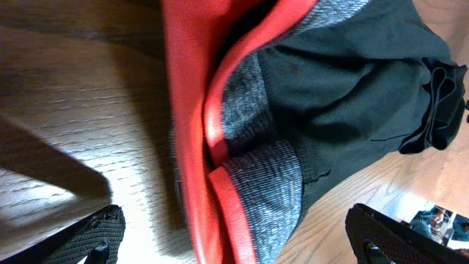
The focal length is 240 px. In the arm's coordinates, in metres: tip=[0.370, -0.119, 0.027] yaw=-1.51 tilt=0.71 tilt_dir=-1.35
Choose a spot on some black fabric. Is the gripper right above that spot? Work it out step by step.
Black fabric: pixel (363, 76)
Going straight down, the gripper lands at: (230, 213)
Error right in the image ≈ 0.139 m
Error up in the image ≈ 0.044 m
Image right, in the arm's axes = (cos(yaw), sin(yaw)) = (cos(-1.51), sin(-1.51)) = (0.061, -0.998)
Image up, in the arm's axes = (-sin(yaw), cos(yaw)) = (0.998, 0.061)
Move = error right × image right + error up × image up = 0.139 × (0.061, -0.998) + 0.044 × (0.998, 0.061) = (0.052, -0.136) m
New position = tip + move = (0.370, -0.119) + (0.052, -0.136) = (0.422, -0.255) m
Length of the move = √(0.052² + (-0.136)²) = 0.146 m
Lined up (within 0.02 m)? 0.146 ≥ 0.02, so no
